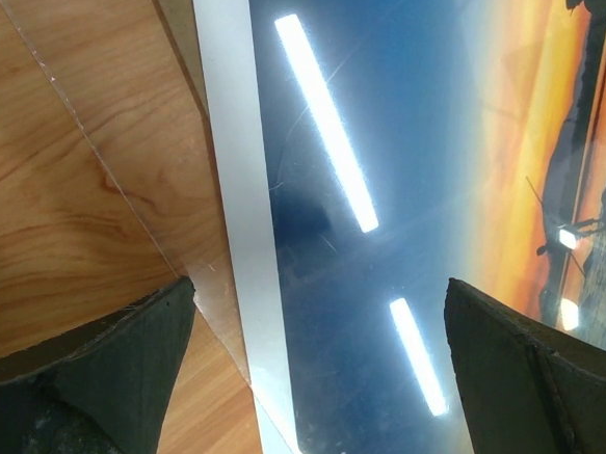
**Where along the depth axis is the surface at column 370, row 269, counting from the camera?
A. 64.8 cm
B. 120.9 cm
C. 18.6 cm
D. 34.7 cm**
C

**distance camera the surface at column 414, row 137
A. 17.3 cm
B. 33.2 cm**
A

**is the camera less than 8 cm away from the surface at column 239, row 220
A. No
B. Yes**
A

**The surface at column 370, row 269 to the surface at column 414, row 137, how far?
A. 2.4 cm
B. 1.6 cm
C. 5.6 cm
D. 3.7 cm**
C

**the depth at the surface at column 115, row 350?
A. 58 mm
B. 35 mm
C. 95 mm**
C

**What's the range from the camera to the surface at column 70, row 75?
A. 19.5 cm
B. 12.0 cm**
B

